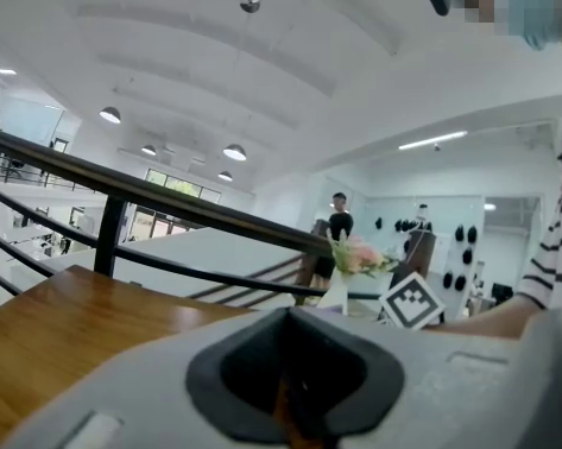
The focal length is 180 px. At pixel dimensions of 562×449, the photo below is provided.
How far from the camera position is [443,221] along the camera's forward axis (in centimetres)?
279.2

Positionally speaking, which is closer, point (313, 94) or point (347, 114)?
point (347, 114)

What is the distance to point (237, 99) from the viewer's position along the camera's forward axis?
144.15 inches

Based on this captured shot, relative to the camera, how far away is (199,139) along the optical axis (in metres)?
4.941

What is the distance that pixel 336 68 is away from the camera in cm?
250.5

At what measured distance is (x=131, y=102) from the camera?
353.0 centimetres

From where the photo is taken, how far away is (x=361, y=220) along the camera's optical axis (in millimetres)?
4700

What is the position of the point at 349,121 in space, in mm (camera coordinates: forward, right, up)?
(2418, 1055, 1568)

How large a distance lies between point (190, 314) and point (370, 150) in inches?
98.01

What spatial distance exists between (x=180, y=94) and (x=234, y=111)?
4.922ft

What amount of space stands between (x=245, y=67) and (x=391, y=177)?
13.631 ft

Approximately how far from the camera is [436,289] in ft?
8.605

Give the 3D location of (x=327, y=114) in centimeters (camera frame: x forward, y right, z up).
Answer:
(311.0, 90.6, 214.1)

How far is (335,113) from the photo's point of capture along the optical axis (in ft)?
9.323

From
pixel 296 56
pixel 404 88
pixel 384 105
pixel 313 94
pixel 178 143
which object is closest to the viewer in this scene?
pixel 404 88

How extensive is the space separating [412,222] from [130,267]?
4816 millimetres

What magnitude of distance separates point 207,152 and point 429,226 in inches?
250.96

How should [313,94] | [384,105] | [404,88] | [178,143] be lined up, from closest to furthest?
[404,88] < [384,105] < [313,94] < [178,143]

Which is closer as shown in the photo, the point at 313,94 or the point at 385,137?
the point at 385,137

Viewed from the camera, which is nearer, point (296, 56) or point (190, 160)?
point (296, 56)

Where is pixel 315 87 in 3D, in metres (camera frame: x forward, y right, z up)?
(3.051, 0.699, 2.765)

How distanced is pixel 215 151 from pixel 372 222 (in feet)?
16.905

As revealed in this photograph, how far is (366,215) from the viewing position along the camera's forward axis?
4598 millimetres
